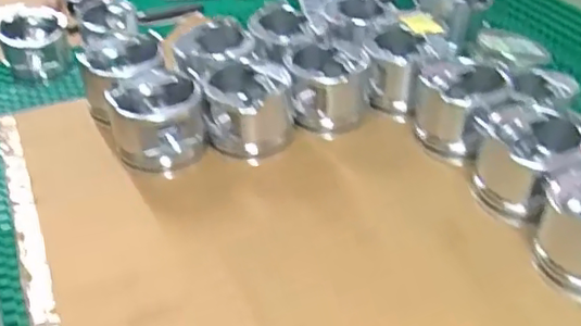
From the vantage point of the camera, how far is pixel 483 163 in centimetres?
66.9

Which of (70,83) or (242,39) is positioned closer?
(242,39)

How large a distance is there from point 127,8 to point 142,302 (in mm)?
596

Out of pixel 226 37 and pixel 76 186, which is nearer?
pixel 76 186

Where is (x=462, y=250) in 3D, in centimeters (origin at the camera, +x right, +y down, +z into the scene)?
(16.2, 8.3, 63.1)

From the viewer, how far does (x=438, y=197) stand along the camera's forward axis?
0.692 metres

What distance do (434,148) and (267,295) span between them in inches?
10.60

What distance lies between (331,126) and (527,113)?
0.694 ft

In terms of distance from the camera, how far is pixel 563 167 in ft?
1.983

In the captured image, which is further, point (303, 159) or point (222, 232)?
point (303, 159)

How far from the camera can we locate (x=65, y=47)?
1.012 m

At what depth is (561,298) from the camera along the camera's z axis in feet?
1.934

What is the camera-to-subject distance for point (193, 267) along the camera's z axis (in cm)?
61.4

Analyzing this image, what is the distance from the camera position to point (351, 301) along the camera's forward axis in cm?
57.7

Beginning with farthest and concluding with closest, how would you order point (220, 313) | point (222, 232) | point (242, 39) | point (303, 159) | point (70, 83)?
1. point (70, 83)
2. point (242, 39)
3. point (303, 159)
4. point (222, 232)
5. point (220, 313)

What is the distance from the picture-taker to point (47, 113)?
81.4 centimetres

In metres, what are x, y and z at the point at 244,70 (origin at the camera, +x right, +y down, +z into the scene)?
(-0.052, -0.106, 0.764)

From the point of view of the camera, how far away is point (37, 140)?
808 mm

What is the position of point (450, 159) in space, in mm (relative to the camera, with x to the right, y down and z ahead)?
(172, -4, 721)

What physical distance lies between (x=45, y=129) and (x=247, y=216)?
306 mm

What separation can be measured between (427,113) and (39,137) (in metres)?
0.458

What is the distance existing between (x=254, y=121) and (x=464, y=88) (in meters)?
0.234

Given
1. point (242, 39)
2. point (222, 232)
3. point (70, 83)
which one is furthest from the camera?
point (70, 83)
